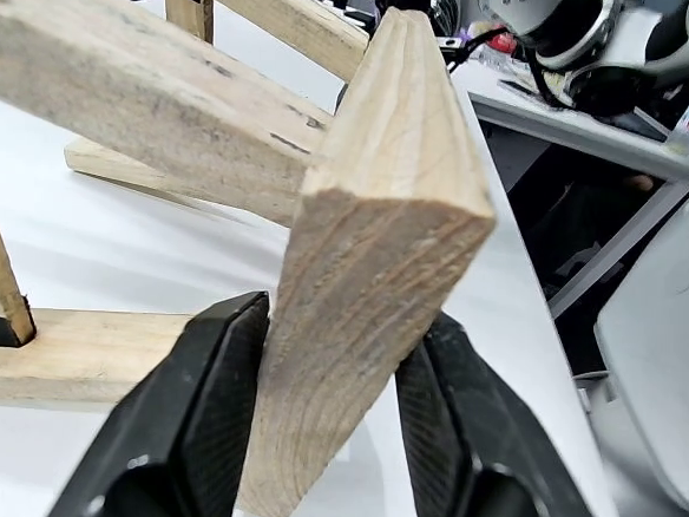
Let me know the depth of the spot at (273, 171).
8.4 cm.
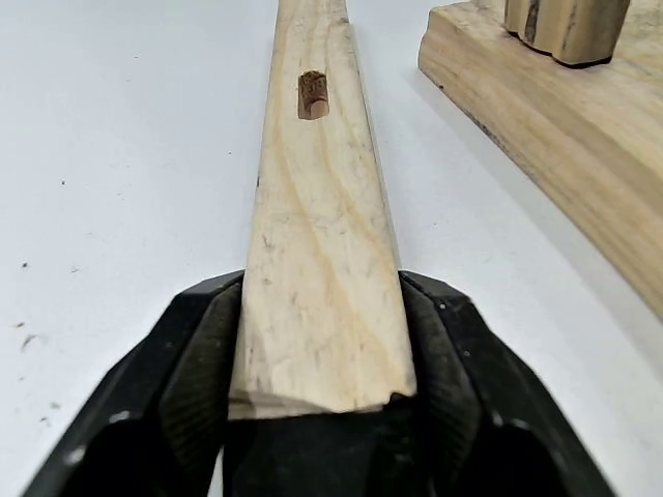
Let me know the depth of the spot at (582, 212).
10.8 cm.
